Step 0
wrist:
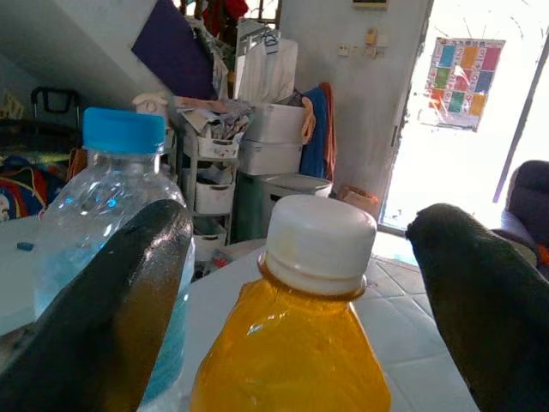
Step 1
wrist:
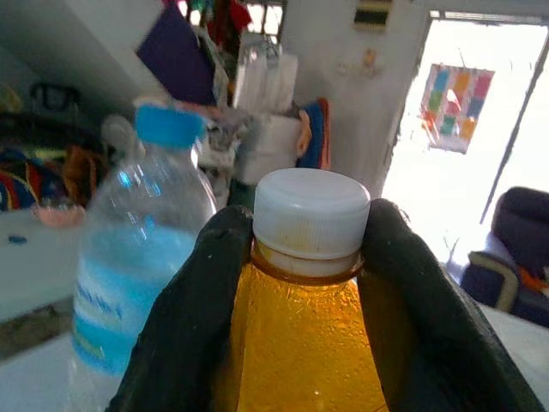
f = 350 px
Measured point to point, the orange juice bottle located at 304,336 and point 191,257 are 4 cm apart.
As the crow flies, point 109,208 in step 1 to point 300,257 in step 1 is 11 cm.
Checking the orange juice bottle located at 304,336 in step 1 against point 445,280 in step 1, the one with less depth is point 445,280 in step 1.
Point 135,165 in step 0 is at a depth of 15 cm.
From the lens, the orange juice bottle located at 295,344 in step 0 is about 9 cm away.
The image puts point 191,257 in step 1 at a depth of 7 cm.
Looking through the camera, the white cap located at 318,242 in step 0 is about 8 cm away.
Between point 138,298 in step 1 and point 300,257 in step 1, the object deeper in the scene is point 138,298 in step 1.
